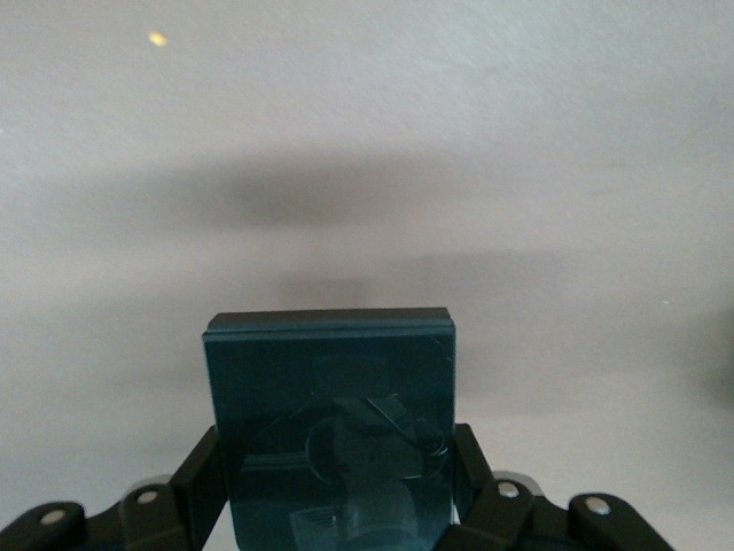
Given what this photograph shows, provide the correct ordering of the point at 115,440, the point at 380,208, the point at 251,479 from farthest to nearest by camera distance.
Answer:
1. the point at 115,440
2. the point at 380,208
3. the point at 251,479

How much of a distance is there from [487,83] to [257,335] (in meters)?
0.132

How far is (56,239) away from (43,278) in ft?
0.072

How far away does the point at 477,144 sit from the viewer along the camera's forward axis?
18.4 centimetres

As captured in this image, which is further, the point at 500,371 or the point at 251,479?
the point at 500,371

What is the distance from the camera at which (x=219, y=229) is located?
0.652 feet

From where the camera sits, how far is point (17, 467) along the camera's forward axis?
0.807 feet

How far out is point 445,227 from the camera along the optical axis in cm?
19.6

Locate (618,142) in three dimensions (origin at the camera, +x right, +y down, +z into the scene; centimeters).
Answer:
(10.3, -5.6, 18.2)

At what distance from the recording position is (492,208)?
0.192 meters

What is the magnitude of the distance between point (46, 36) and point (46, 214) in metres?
0.073

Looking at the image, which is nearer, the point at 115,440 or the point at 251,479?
the point at 251,479

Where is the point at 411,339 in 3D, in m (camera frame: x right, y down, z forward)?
(0.012, 0.018, 0.127)

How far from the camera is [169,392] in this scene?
227mm

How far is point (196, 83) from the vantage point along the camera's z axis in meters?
0.179

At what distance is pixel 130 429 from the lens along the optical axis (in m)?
0.236

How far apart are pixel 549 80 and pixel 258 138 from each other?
0.120 meters

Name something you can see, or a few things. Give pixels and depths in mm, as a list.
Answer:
- phone [330, 380]: 130 mm
